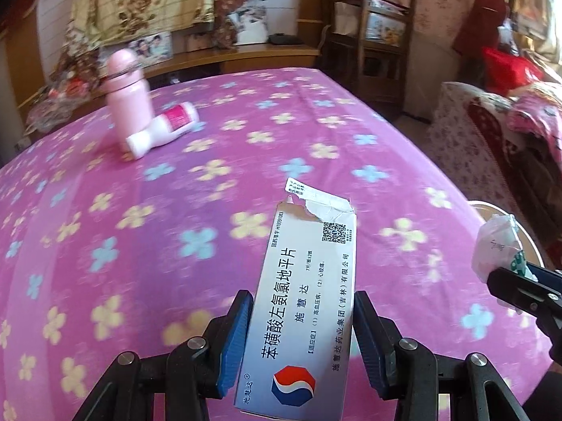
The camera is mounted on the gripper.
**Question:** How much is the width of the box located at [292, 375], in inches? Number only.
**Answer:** 1.8

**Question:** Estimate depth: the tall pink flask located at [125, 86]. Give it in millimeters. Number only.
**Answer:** 234

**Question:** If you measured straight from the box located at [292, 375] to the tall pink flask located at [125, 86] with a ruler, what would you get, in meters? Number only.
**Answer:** 0.396

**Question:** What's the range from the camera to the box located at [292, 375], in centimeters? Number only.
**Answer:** 9.1

